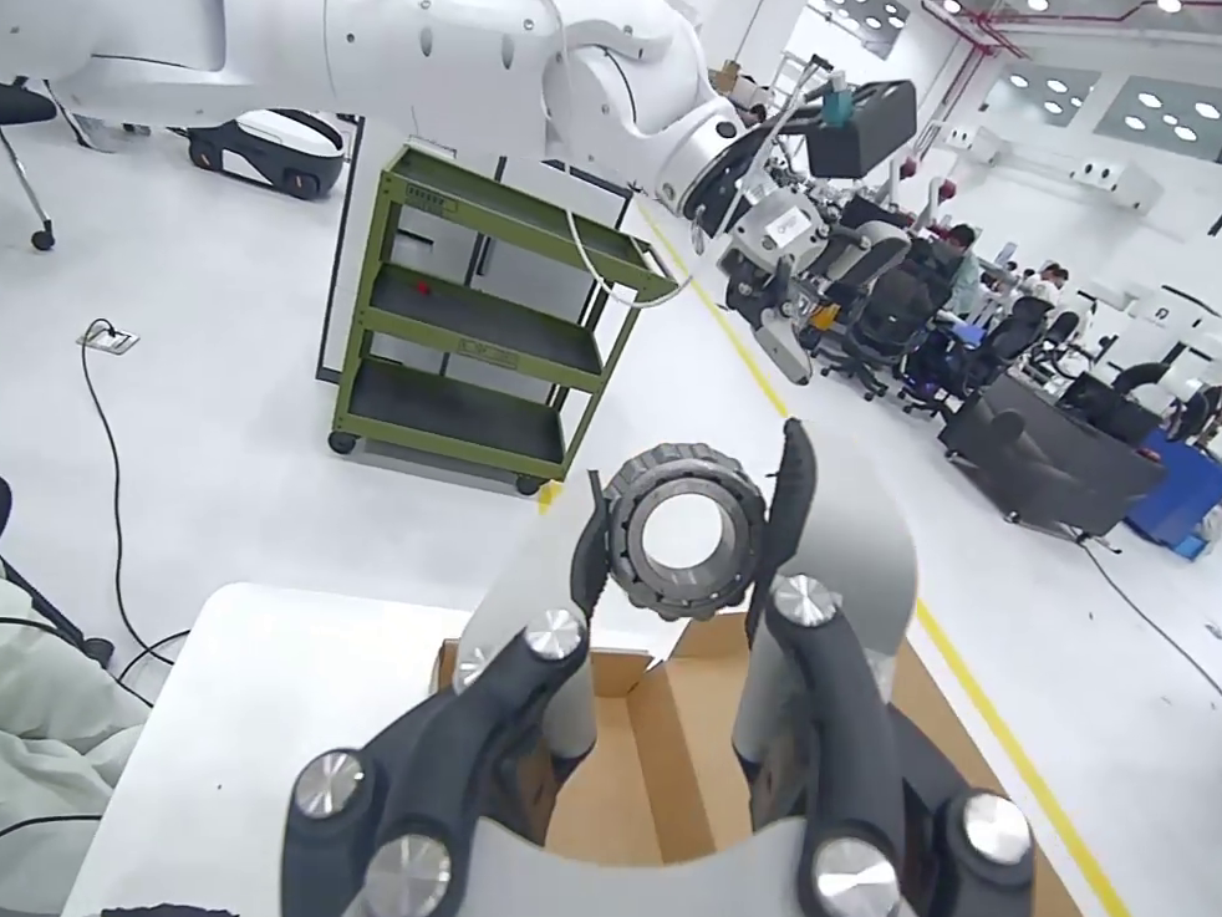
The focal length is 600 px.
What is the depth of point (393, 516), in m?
1.496
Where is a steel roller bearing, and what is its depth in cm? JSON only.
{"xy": [663, 472], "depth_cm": 11.7}
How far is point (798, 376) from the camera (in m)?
0.397
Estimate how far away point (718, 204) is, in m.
0.388
